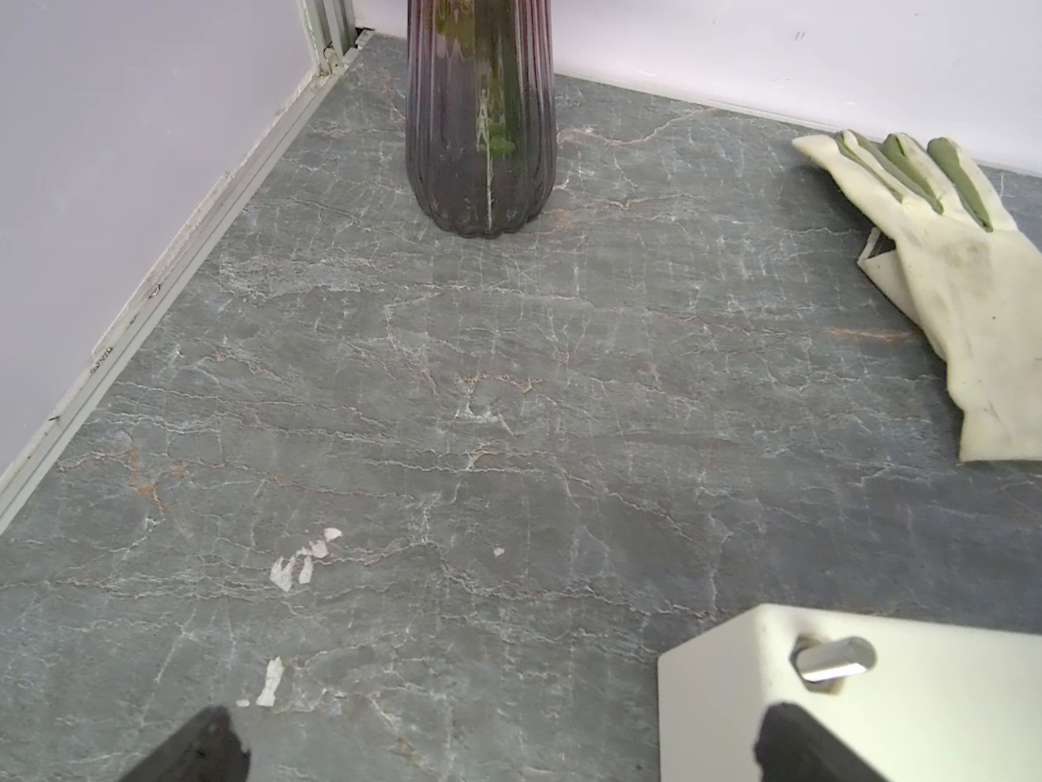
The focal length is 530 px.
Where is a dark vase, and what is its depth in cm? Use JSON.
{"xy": [477, 12], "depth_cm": 27.6}
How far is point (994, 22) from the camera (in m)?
0.368
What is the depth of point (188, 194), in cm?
39.4
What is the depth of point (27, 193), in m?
0.298
